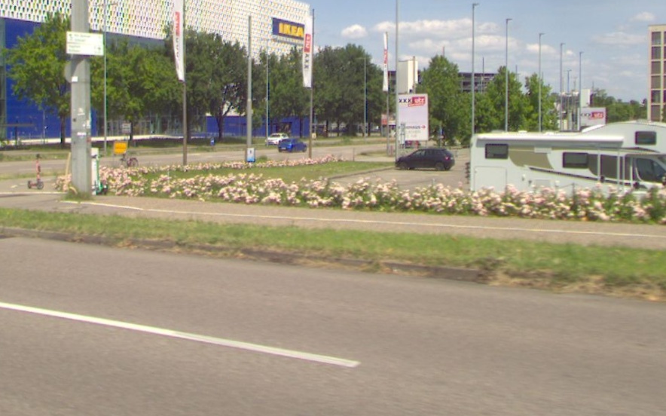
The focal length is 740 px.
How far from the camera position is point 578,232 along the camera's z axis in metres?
11.3

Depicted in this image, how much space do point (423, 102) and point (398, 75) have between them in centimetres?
1827

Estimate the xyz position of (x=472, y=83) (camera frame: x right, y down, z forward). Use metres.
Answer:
(12.77, -11.20, 69.82)

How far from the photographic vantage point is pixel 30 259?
9.17 m

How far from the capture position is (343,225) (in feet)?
39.0

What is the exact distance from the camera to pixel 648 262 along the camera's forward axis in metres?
8.21

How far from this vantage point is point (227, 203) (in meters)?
16.2

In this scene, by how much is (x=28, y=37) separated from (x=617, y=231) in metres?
74.6

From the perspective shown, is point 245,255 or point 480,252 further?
point 245,255

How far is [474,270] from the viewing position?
8313mm

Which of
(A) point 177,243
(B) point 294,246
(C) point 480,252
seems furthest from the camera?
(A) point 177,243

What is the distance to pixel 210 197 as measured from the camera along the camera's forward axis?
17.1 metres

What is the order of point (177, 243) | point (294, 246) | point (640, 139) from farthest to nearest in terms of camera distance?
point (640, 139)
point (177, 243)
point (294, 246)

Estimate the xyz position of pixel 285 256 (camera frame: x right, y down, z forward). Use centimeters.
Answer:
(-61, 57, 932)

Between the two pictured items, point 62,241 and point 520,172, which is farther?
point 520,172

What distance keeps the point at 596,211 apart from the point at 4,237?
31.8 feet

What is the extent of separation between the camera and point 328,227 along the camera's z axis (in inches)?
438

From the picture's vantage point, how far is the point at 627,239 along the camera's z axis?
10.5 m

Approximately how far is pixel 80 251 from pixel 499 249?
5524 millimetres

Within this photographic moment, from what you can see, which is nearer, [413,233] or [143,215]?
[413,233]

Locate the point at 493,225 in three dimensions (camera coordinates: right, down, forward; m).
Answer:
(2.47, 0.24, 12.02)

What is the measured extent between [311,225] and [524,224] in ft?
11.0

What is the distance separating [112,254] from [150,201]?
23.3 feet
